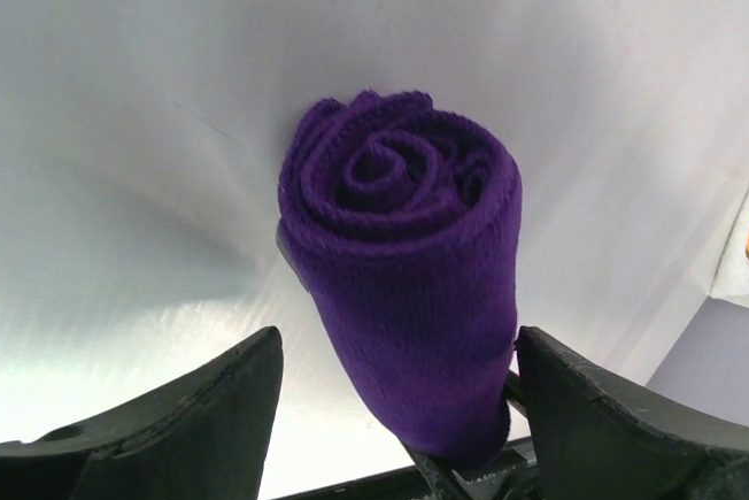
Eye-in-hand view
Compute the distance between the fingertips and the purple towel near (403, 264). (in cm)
5.1
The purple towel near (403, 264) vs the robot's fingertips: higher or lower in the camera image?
higher
